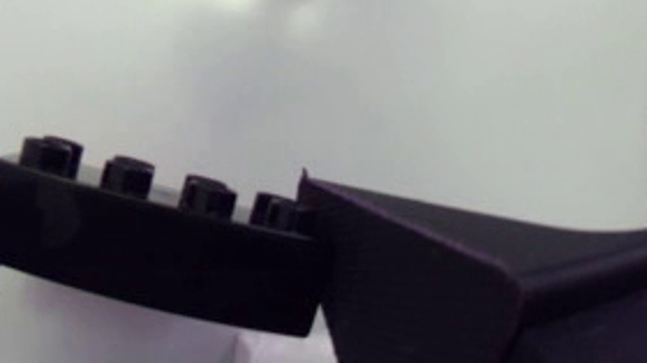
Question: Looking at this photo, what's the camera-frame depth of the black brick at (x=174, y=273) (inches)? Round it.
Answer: Estimated at 4 inches.

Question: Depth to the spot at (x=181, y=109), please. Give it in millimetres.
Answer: I'd estimate 184 millimetres.

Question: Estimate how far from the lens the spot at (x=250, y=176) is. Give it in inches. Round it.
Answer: Depth: 7 inches.

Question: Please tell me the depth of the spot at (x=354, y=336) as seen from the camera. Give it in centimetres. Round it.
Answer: Around 10 centimetres.

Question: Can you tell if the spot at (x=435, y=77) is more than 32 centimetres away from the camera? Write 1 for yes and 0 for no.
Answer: 0

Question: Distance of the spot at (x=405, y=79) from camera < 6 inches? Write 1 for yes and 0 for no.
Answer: 0

